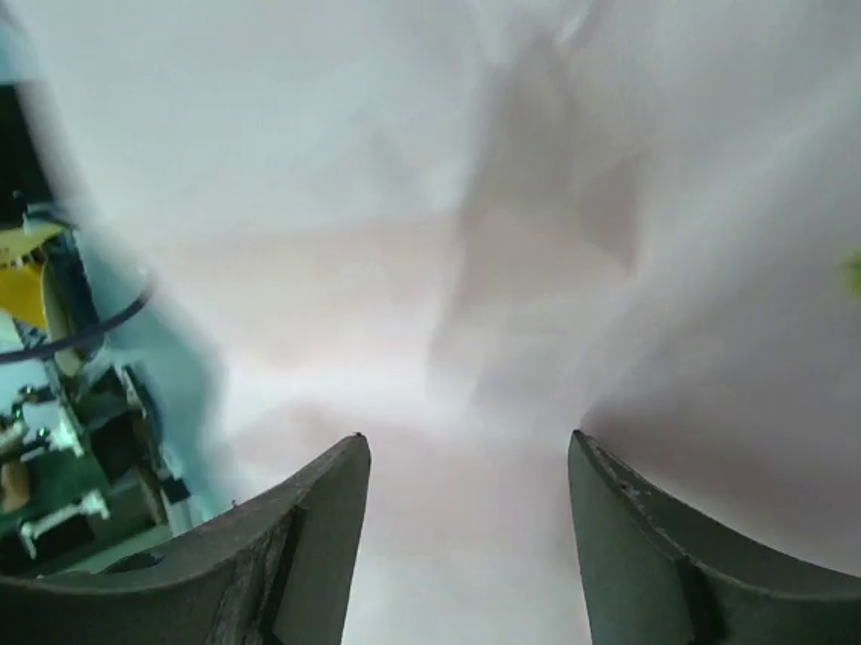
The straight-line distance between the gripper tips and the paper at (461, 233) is 0.053 meters.
